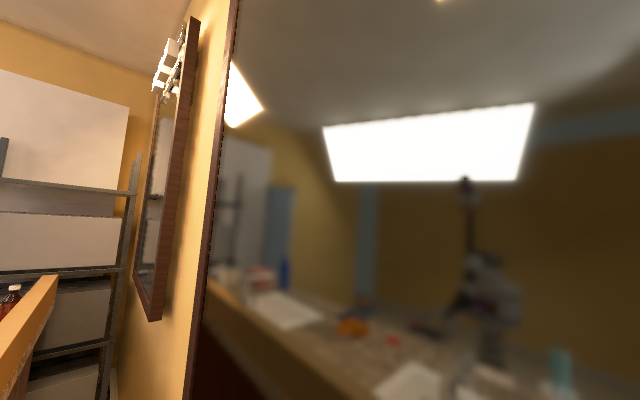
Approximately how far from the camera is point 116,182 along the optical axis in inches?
74.17

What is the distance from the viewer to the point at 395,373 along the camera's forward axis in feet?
0.532

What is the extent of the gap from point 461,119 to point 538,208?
68 millimetres

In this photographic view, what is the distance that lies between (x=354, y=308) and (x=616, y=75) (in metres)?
0.201

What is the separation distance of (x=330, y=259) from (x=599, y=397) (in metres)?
0.165

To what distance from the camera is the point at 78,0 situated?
1.442m

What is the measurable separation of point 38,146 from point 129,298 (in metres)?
1.273

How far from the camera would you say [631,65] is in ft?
0.335

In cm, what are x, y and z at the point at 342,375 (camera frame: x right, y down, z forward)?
(1.9, 14.7, 19.5)

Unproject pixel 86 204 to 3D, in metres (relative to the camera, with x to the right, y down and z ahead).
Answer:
(-1.773, 0.034, 1.766)

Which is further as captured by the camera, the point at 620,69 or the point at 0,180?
the point at 0,180

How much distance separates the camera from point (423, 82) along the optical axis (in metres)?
0.172

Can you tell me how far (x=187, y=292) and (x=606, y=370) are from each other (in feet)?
2.921

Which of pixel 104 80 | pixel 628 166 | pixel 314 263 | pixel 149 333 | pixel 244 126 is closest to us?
pixel 628 166

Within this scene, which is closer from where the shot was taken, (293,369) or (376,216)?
(376,216)

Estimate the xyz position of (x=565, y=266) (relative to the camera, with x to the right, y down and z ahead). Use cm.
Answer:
(11.5, 3.1, 10.9)

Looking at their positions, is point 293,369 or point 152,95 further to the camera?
point 152,95

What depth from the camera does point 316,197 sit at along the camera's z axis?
9.67 inches

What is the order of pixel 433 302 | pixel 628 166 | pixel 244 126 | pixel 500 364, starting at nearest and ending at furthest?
1. pixel 628 166
2. pixel 500 364
3. pixel 433 302
4. pixel 244 126

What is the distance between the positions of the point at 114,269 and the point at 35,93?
1.354m

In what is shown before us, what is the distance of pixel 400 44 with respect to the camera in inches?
7.52

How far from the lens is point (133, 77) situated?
83.74 inches

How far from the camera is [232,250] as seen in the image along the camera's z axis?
15.15 inches
